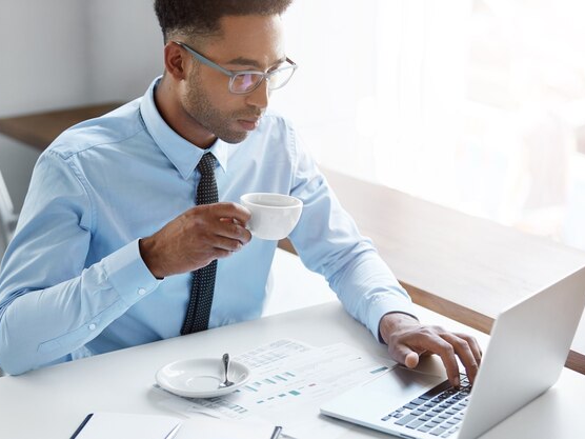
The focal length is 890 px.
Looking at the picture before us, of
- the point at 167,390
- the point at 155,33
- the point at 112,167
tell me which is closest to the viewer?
the point at 167,390

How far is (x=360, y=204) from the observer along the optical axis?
8.67 ft

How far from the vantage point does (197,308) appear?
66.7 inches

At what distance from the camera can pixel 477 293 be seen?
6.50 feet

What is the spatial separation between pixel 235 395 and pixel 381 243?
1023 mm

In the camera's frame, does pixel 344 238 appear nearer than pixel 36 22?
Yes

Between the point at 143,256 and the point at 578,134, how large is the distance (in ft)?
8.81

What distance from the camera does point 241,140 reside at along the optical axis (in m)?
1.62

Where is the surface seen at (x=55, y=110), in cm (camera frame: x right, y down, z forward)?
(-97, -45, 363)

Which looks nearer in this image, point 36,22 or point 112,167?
point 112,167

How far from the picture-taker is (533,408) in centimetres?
139

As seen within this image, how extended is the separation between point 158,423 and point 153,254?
0.29 meters

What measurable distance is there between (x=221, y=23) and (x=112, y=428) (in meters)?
0.73

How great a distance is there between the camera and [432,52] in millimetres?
3596

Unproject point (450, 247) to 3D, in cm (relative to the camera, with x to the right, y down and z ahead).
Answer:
(40, 7, 228)

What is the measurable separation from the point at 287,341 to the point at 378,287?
0.75 feet

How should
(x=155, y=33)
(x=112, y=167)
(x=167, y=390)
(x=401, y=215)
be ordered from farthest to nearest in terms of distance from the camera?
(x=155, y=33) → (x=401, y=215) → (x=112, y=167) → (x=167, y=390)

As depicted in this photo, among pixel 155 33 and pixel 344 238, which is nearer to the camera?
pixel 344 238

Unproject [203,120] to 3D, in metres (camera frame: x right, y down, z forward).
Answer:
(-0.16, -0.18, 1.61)

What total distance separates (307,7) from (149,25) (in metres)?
0.66

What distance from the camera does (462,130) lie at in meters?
3.93

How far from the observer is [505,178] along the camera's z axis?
3.90 meters

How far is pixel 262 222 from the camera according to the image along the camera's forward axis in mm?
1342
